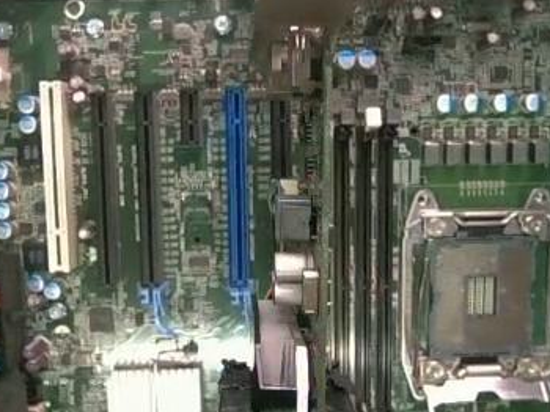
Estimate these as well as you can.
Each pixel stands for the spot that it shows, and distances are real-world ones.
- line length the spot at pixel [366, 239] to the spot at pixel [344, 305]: 3.3cm
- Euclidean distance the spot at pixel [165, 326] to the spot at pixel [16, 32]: 15.3cm
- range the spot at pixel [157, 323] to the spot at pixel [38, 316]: 5.7cm
